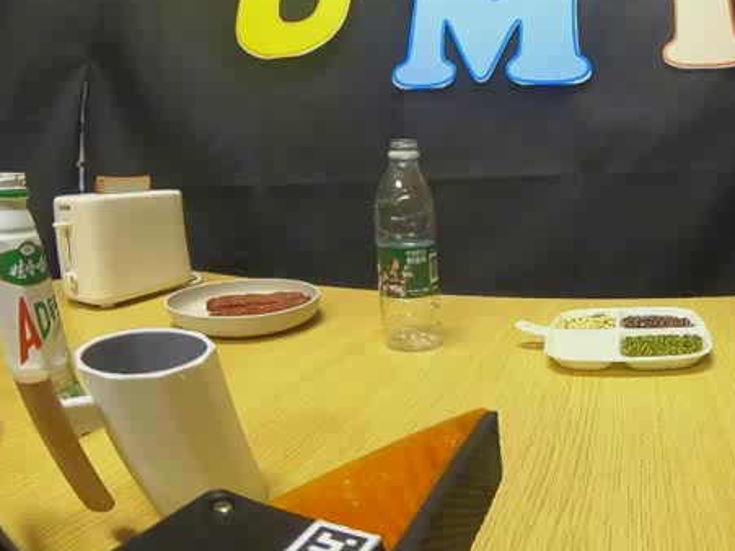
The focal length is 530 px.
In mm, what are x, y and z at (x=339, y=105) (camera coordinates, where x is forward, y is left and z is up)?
(929, 68, 335)

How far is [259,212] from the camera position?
1024 millimetres

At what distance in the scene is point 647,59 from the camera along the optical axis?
0.705 meters

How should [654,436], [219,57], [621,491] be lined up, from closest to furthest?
[621,491], [654,436], [219,57]

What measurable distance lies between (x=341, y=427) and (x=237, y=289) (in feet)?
1.385

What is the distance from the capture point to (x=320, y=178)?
3.161 ft

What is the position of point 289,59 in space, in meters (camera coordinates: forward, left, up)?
(0.957, 0.187, 0.443)

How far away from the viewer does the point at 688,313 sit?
1.503 ft

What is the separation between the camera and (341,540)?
9.0 cm

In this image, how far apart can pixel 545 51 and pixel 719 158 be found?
361 millimetres

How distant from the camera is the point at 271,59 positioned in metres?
0.971

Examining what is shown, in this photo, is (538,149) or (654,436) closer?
(654,436)

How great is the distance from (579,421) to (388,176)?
0.322 meters

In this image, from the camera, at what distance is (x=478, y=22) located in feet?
2.662

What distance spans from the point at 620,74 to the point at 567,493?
0.757 metres

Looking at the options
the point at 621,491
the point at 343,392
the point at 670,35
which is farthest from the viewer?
the point at 670,35

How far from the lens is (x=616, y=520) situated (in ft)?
0.725

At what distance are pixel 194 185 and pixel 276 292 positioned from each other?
46.8cm

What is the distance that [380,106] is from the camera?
0.901m

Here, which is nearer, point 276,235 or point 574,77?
point 574,77

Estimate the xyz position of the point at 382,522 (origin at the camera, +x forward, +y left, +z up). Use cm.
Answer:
(10.3, 0.4, -5.8)

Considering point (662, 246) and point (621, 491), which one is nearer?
point (621, 491)

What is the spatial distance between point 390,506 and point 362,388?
344 mm
